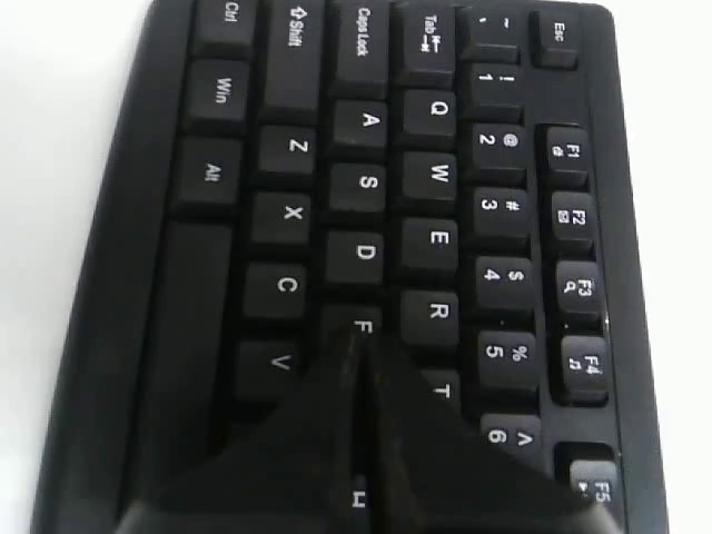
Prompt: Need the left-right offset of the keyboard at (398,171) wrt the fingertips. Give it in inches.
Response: Right 0.4 inches

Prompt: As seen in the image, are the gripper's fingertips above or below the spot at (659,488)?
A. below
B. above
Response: B.

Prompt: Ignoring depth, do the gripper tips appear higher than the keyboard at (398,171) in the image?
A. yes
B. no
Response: B.

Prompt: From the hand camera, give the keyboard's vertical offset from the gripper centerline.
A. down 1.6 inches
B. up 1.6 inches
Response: B.

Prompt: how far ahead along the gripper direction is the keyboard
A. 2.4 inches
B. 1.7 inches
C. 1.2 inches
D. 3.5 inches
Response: B.

